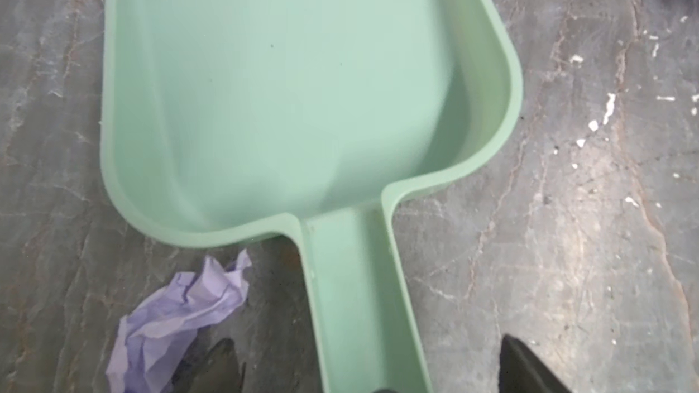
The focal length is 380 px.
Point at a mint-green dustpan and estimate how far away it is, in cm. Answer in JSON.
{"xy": [303, 78], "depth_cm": 15.5}
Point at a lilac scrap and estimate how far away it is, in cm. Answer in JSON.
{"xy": [170, 335], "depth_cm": 12.6}
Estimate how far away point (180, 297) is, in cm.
12.8
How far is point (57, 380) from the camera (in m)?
0.127
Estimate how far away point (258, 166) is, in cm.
14.6
